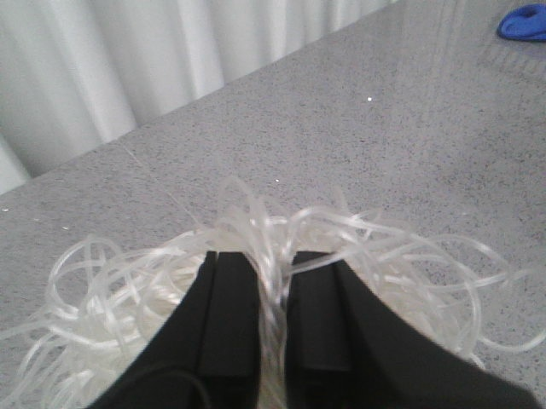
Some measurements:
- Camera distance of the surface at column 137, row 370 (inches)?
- 2.8 inches
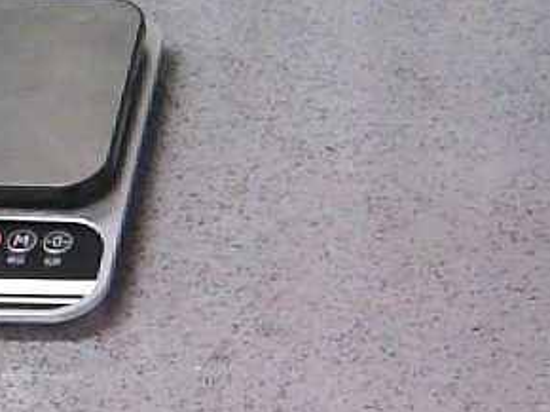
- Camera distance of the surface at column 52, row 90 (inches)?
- 17.3 inches
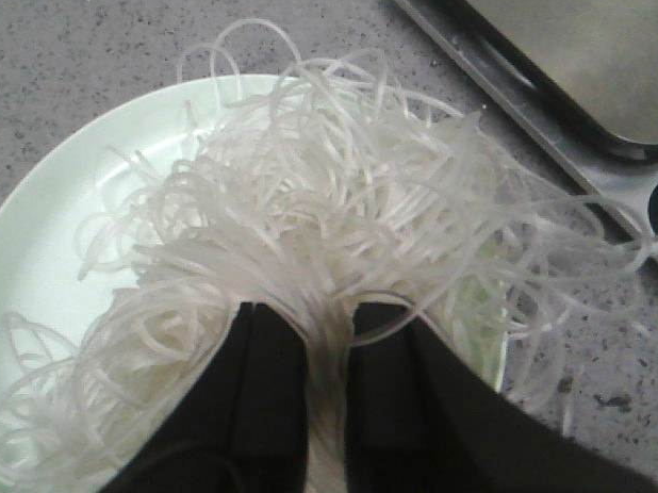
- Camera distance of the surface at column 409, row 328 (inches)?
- 4.2 inches
